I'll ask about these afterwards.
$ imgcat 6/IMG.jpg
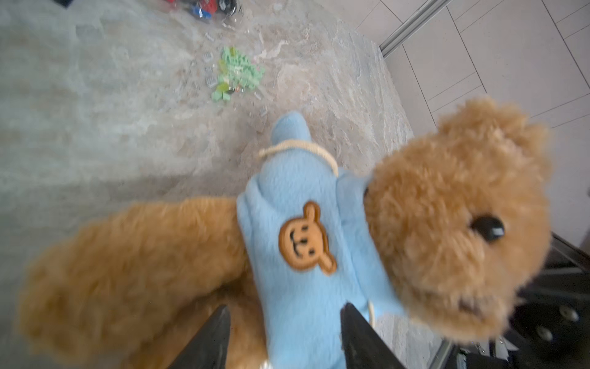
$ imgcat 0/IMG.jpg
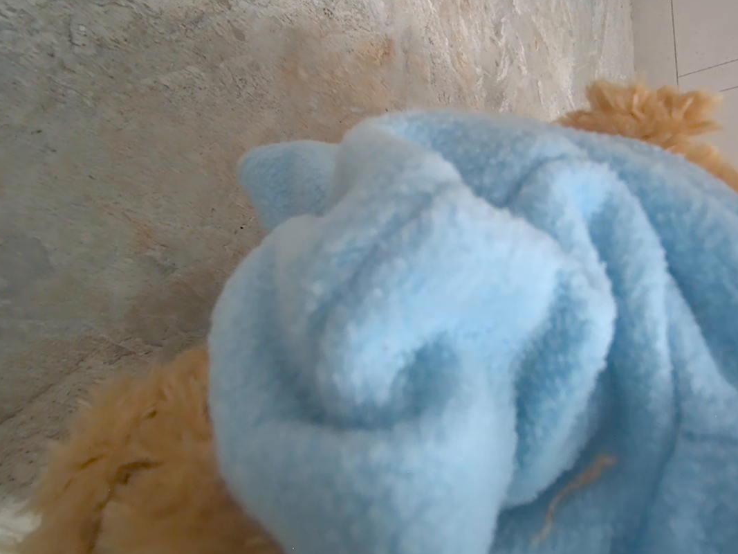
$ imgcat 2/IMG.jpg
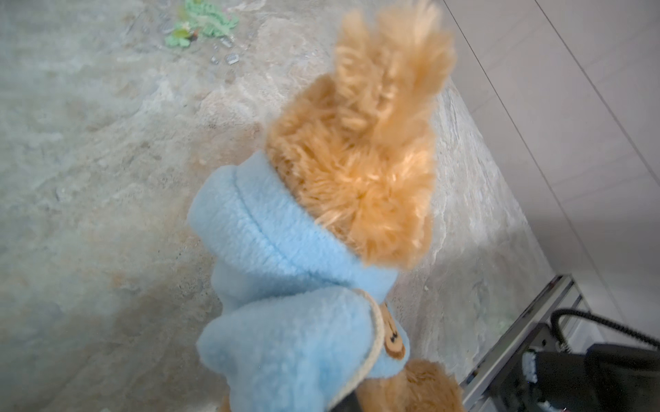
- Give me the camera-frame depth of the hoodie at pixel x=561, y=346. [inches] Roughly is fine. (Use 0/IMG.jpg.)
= 3
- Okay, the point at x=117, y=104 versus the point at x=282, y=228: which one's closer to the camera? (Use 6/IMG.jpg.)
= point at x=282, y=228
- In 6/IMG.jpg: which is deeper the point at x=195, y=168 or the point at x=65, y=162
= point at x=195, y=168
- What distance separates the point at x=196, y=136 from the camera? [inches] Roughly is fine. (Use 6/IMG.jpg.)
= 8
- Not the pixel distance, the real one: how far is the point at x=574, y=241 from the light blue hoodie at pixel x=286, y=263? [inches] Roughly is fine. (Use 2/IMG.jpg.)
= 27
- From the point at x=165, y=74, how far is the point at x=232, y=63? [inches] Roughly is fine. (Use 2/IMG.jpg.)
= 3
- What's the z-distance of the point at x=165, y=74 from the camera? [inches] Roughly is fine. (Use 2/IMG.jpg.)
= 9
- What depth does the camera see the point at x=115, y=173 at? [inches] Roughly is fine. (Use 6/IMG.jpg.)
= 6
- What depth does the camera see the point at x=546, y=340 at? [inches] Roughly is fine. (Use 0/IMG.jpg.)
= 3
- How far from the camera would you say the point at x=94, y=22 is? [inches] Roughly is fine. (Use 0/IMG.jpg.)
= 7
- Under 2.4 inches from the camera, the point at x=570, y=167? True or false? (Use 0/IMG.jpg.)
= False.
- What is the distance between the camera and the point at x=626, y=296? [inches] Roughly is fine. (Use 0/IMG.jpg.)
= 3
